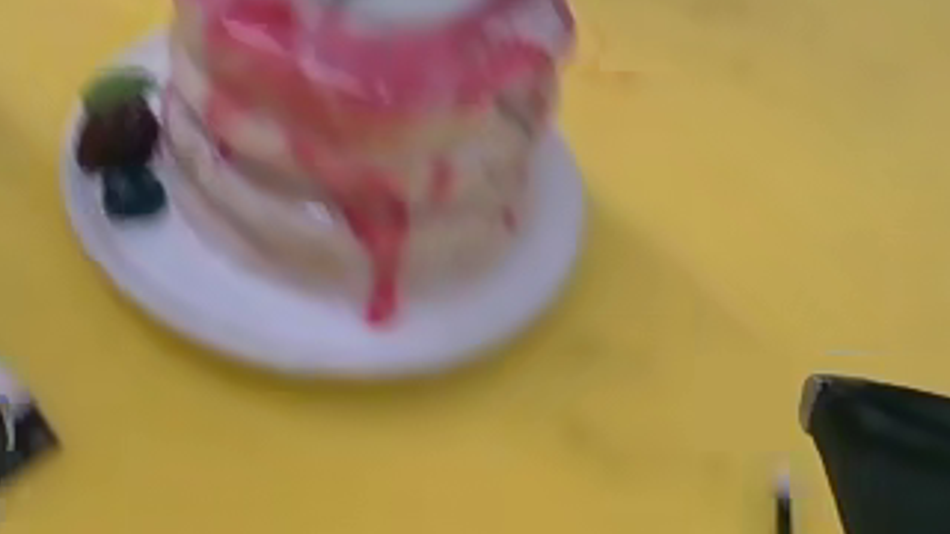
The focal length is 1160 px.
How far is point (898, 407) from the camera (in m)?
0.09
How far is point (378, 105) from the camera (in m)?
0.21
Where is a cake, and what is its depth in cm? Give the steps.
Location: (369, 34)
Edge pixels: (173, 22), (551, 113)
Size in the image = √((551 - 173)² + (113 - 22)²) = 389 px
Physical size ≈ 7.8 cm
Distance from the camera = focal length · physical size / size in the image = 1160 · 7.8 / 389 = 23.3 cm
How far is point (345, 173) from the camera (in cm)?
22.3
